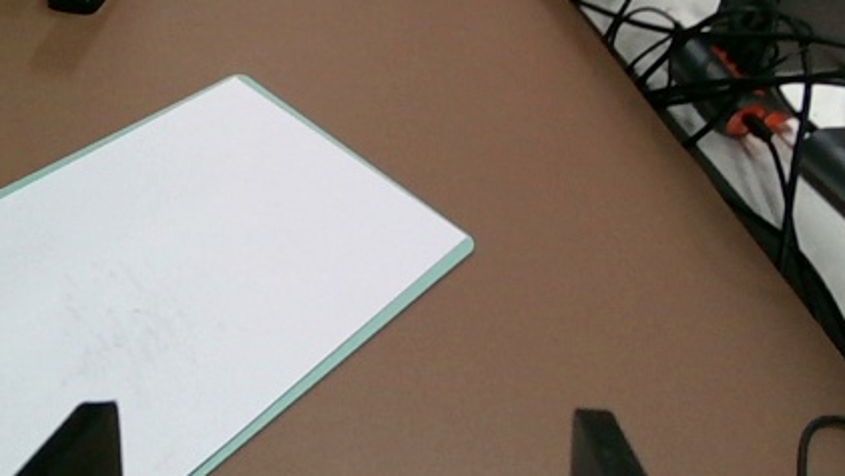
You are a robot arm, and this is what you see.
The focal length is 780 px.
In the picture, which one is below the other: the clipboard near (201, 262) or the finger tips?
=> the finger tips
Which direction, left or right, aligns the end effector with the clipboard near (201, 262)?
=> left
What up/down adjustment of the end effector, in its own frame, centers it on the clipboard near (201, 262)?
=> down by 3.6 cm
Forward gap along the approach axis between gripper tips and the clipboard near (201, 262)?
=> 26.5 cm
